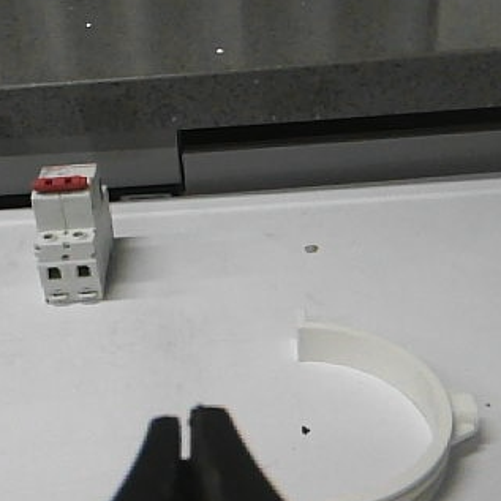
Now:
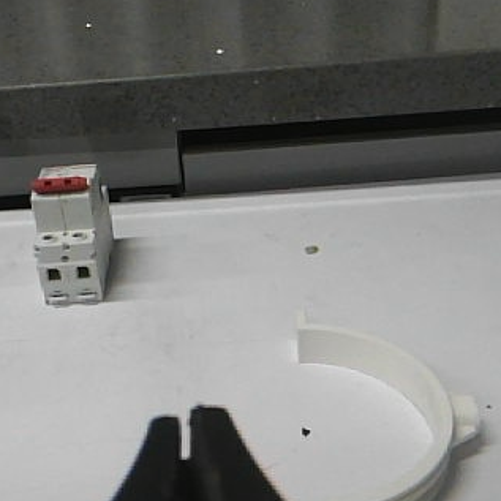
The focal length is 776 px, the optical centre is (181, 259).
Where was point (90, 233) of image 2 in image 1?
[91, 232]
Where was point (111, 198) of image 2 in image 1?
[111, 197]
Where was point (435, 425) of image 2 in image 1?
[434, 424]
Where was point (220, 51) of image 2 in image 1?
[220, 50]
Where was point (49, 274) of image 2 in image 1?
[50, 273]
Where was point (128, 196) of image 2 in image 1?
[129, 195]
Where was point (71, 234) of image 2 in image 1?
[72, 233]
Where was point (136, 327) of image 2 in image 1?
[136, 326]
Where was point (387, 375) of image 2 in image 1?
[387, 373]
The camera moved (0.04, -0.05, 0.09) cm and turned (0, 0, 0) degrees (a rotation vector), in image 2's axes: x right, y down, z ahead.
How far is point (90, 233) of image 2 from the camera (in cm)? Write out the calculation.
Same point in image 1: (91, 232)
Lens distortion: small
Corrected for the turn = (91, 232) rotated by (0, 0, 0) degrees = (91, 232)
Parallax in x = 91 - 90 = 1 px, too small to triangulate
Depth by eye ≈ 45.6 cm
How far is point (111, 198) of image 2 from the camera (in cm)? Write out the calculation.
Same point in image 1: (111, 197)
Lens distortion: small
Corrected for the turn = (111, 197) rotated by (0, 0, 0) degrees = (111, 197)
Parallax in y = 197 - 198 = -1 px, too small to triangulate
Depth by eye ≈ 59.4 cm
